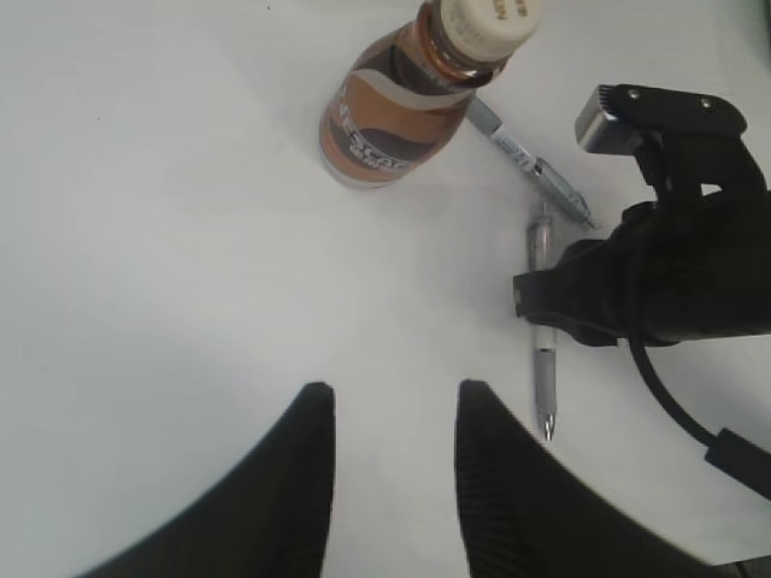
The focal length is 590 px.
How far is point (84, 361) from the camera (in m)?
0.289
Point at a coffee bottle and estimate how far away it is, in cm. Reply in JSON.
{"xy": [402, 99], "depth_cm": 24.4}
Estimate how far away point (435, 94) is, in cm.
23.3
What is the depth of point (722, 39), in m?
0.456
